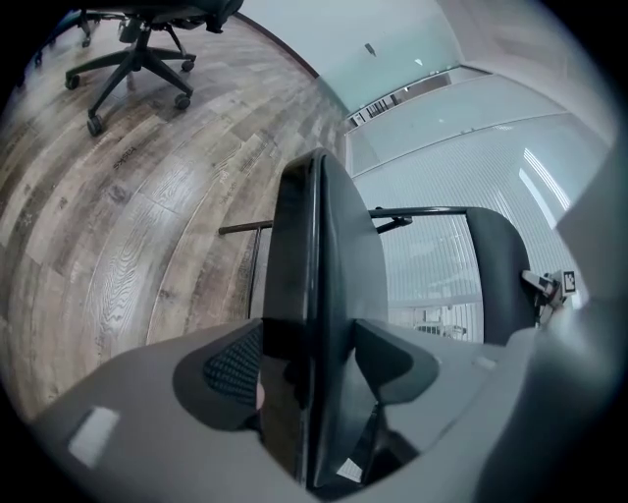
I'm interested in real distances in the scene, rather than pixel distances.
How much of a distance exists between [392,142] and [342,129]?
96.7 centimetres

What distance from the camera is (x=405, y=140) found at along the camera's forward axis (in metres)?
0.95

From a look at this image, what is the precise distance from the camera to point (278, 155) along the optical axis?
717mm

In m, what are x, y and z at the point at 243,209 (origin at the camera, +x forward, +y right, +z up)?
(0.533, -0.257, 0.156)

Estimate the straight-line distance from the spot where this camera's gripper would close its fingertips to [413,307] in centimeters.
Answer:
73.3

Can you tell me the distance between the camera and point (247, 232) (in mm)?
532

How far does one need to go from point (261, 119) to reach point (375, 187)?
0.90m

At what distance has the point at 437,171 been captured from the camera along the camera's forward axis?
0.70 m

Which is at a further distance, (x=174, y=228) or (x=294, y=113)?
(x=294, y=113)

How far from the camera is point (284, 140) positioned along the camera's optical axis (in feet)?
2.53

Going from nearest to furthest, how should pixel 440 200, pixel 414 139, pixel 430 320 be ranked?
pixel 430 320 < pixel 440 200 < pixel 414 139

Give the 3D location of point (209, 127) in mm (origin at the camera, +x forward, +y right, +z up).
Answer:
(441, -425, 518)

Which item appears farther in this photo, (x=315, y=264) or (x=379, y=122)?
(x=379, y=122)

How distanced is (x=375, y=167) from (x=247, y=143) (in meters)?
1.01

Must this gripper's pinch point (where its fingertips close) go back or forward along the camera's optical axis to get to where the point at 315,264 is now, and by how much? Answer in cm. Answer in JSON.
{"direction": "back", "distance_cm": 3.4}

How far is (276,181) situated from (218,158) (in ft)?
0.93

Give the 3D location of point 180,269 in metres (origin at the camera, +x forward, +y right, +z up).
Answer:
(0.344, -0.376, -0.057)

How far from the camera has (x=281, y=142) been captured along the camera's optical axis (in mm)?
748

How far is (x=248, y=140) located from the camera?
0.59 meters

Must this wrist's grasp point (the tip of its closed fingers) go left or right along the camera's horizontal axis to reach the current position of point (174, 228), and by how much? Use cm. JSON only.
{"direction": "left", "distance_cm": 41.3}

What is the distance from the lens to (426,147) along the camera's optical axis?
79.5 centimetres

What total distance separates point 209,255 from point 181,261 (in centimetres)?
8.9

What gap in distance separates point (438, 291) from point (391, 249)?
336 mm

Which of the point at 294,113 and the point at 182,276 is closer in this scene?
the point at 182,276

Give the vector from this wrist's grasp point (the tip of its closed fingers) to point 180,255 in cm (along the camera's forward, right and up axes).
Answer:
(24.0, -38.9, 3.6)

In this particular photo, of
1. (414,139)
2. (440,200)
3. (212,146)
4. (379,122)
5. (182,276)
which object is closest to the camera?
(182,276)

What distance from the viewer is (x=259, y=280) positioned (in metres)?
0.53
